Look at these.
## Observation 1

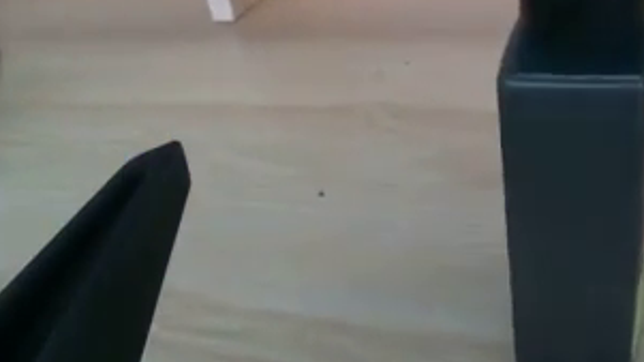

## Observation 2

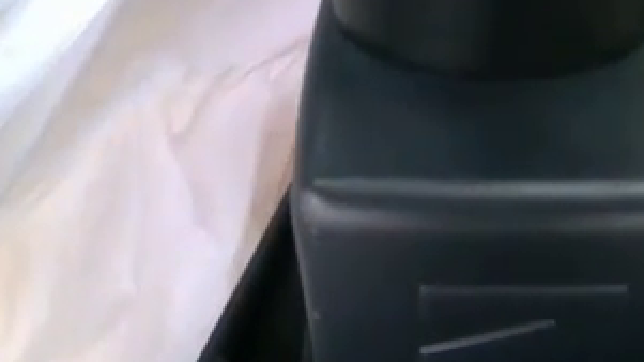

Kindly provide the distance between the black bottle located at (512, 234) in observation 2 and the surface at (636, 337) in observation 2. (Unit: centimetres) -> 1.6 cm
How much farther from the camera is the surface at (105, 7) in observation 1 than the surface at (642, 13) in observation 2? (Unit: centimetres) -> 55.3 cm
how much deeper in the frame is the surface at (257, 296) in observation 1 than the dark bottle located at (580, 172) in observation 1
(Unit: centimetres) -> 10.6 cm
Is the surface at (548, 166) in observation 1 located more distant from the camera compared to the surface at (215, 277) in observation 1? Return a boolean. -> False
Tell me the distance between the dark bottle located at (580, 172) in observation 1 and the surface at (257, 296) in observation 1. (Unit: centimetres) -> 14.2 cm
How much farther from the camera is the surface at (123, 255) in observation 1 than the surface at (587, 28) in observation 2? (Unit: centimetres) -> 3.8 cm
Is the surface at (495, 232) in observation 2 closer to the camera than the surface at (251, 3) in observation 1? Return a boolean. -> True
